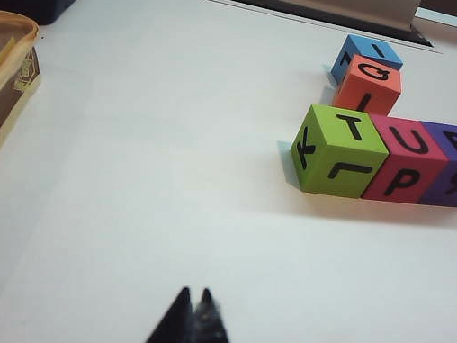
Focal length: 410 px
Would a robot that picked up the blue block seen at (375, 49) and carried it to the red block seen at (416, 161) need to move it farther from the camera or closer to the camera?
Closer
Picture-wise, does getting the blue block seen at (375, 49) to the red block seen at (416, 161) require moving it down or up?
Down
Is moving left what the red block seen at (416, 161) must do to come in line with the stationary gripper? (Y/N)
Y
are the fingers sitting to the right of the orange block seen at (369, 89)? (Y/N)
N
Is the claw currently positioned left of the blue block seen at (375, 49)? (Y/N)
Y
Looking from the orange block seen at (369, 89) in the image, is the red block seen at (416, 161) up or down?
Down
